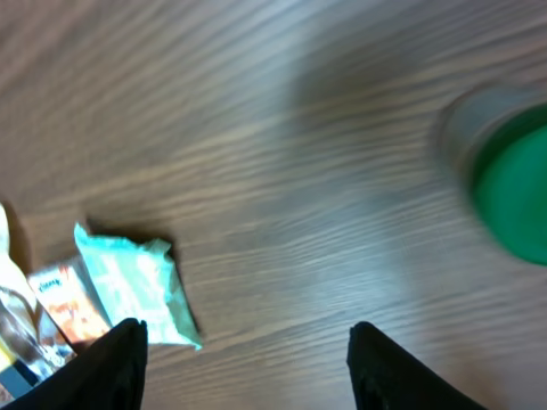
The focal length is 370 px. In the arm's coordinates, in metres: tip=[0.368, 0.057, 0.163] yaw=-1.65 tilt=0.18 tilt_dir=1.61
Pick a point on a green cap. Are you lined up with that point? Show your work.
Green cap: at (546, 187)
Going straight down, the gripper lands at: (297, 146)
Offset right in the picture: about 0.104 m
Offset up in the picture: about 0.014 m (as if seen from straight overhead; perspective puts the point's pixel below the landing spot)
Picture right, in the arm's axes = (cos(yaw), sin(yaw)) = (cos(-1.65), sin(-1.65)) = (-0.079, -0.997)
Picture up, in the arm's axes = (-sin(yaw), cos(yaw)) = (0.997, -0.079)
Move = offset right * picture right + offset up * picture up = 0.104 * (-0.079, -0.997) + 0.014 * (0.997, -0.079) = (0.006, -0.105) m
Goal = tip + move = (0.368, 0.057) + (0.006, -0.105) = (0.374, -0.048) m
Length of the move = sqrt(0.006^2 + (-0.105)^2) = 0.105 m
Lined up (within 0.02 m)? 0.105 >= 0.02, so no
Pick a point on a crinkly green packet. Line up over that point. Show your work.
Crinkly green packet: at (133, 275)
Going straight down, the gripper lands at: (297, 146)
Offset right in the picture: about -0.118 m
Offset up in the picture: about -0.101 m
Picture right, in the arm's axes = (cos(yaw), sin(yaw)) = (cos(-1.65), sin(-1.65)) = (-0.079, -0.997)
Picture up, in the arm's axes = (-sin(yaw), cos(yaw)) = (0.997, -0.079)
Move = offset right * picture right + offset up * picture up = -0.118 * (-0.079, -0.997) + (-0.101) * (0.997, -0.079) = (-0.091, 0.126) m
Goal = tip + move = (0.368, 0.057) + (-0.091, 0.126) = (0.277, 0.183) m
Length of the move = sqrt((-0.091)^2 + 0.126^2) = 0.155 m
Already lined up (within 0.02 m)? 0.155 >= 0.02, so no
